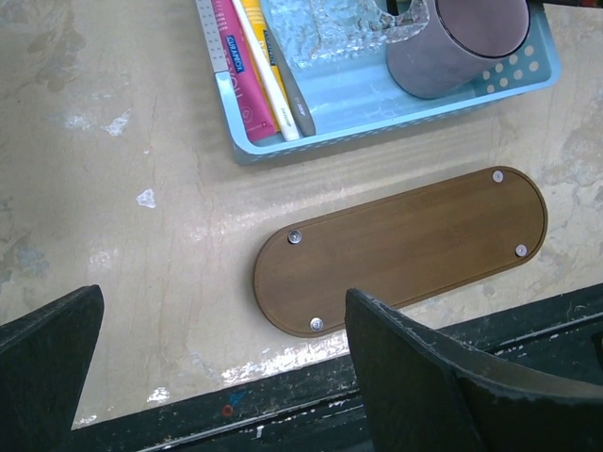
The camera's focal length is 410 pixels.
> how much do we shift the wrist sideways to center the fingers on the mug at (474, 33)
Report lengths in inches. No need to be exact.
8 in to the right
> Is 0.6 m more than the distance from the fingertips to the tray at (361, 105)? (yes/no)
Yes
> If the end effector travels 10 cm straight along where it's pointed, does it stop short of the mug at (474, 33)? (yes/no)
Yes
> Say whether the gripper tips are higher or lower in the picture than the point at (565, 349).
Higher
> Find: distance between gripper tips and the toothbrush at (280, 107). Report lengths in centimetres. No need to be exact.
Approx. 25 cm
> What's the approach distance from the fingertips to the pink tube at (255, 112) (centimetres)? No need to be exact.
Approx. 22 cm
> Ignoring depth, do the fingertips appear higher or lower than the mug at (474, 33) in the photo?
Lower
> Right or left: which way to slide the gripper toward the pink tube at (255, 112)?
Right
